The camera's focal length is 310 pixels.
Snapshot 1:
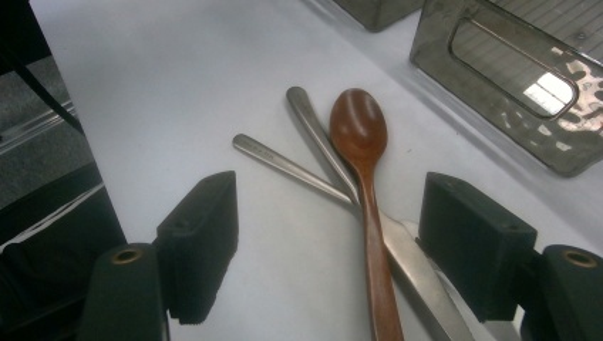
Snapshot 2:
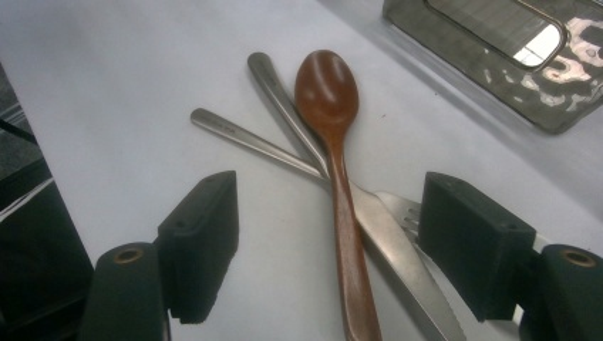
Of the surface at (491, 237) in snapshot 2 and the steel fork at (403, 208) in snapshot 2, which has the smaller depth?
The surface at (491, 237) in snapshot 2
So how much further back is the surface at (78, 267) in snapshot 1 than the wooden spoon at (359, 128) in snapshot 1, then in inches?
1.4 inches
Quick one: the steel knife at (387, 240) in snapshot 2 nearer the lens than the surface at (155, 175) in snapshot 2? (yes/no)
Yes
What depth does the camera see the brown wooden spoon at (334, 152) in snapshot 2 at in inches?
7.1 inches
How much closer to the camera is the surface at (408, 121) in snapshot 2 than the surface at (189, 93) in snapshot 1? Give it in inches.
2.6 inches
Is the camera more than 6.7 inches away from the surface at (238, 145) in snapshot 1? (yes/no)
Yes
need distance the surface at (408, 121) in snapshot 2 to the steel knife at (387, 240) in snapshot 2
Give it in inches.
3.3 inches
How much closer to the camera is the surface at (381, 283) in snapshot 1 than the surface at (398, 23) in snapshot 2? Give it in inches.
2.4 inches
